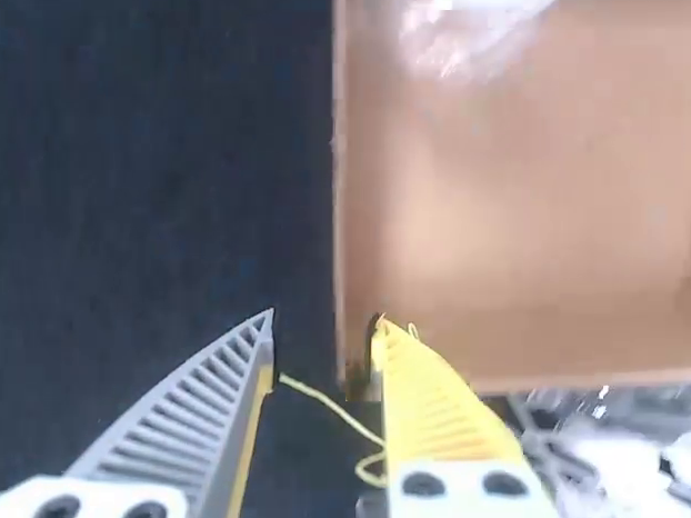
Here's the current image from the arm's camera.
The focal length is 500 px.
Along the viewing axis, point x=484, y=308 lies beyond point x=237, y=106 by 2.9 centimeters.
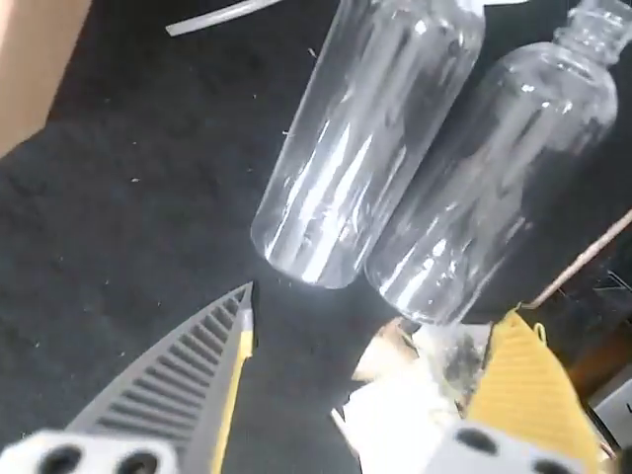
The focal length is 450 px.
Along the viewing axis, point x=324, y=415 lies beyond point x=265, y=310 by 3.1 centimeters.
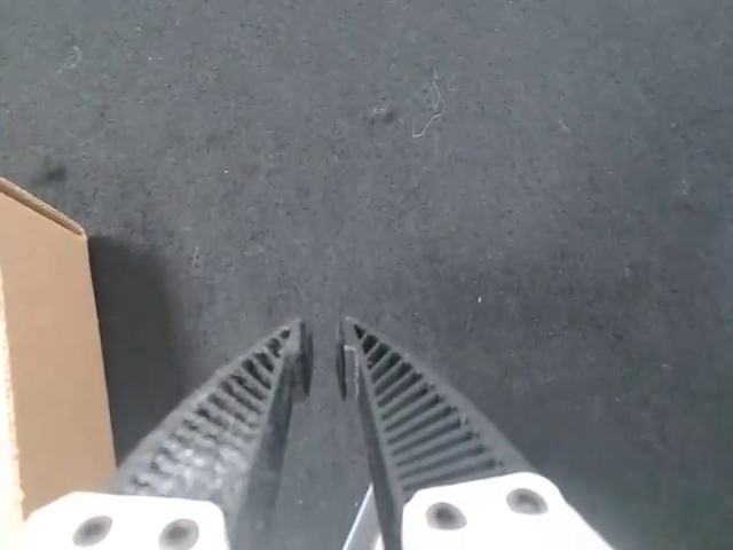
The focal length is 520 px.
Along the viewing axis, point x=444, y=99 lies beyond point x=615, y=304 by 2.9 centimeters.
